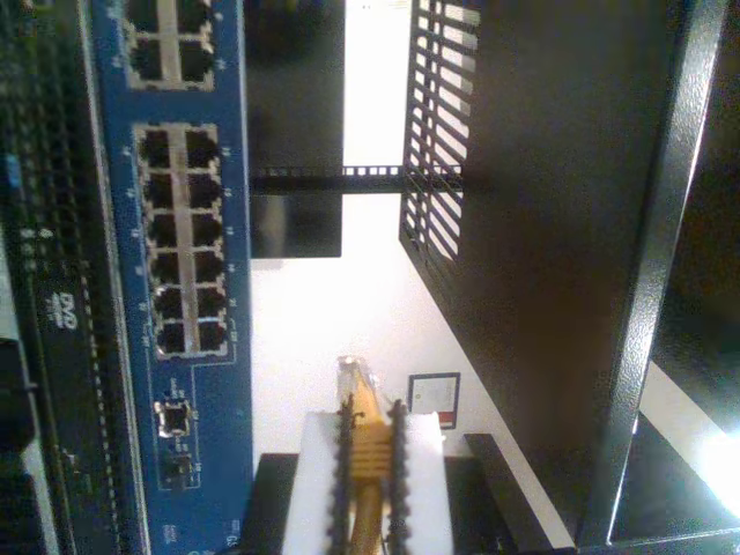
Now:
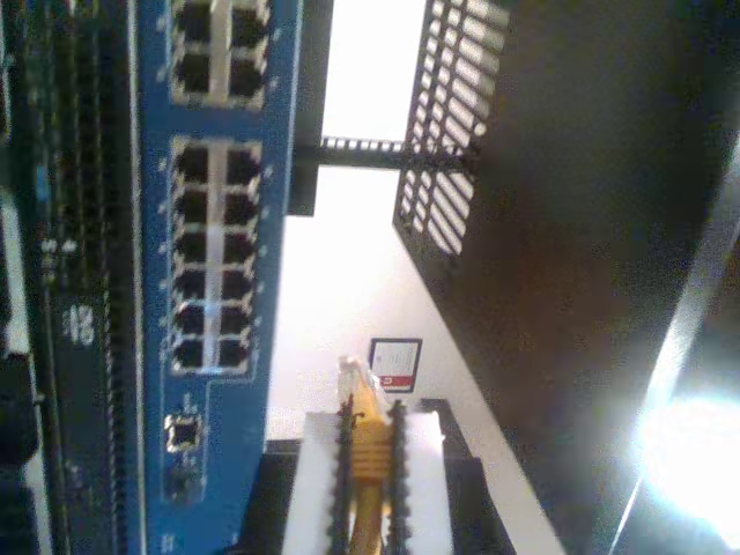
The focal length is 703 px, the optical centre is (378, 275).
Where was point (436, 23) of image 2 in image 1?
[422, 39]
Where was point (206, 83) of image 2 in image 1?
[159, 68]
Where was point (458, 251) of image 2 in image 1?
[455, 252]
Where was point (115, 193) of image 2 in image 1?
[82, 179]
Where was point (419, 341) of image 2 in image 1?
[456, 375]
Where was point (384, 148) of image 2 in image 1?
[392, 174]
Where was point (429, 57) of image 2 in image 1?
[417, 73]
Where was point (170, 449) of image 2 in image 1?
[162, 435]
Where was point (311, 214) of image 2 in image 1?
[338, 254]
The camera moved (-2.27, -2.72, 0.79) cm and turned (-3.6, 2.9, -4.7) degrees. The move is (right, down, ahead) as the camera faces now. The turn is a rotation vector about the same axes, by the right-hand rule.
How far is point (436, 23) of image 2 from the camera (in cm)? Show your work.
Match in image 1: (422, 39)
Lens distortion: small
Without the rotation = (422, 39) rotated by (3.6, -2.9, 4.7) degrees = (408, -7)
Parallax in y = -7 - 23 = -30 px
Pixels from centre = -7 - 275 = -282 px
Depth = (focal length * move down - pixels from centre * move ahead) / parallax = (703 * (-2.72) - (-282) * 0.79) / (-30) = (-1912.16 - (-222.78)) / (-30) = -1689.38 / (-30) = 56.3 cm
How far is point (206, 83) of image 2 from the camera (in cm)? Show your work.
Match in image 1: (159, 68)
Lens distortion: small
Without the rotation = (159, 68) rotated by (3.6, -2.9, 4.7) degrees = (134, -5)
Parallax in y = -5 - 83 = -88 px
Pixels from centre = -5 - 275 = -280 px
Depth = (focal length * move down - pixels from centre * move ahead) / parallax = (703 * (-2.72) - (-280) * 0.79) / (-88) = (-1912.16 - (-221.2)) / (-88) = -1690.96 / (-88) = 19.2 cm
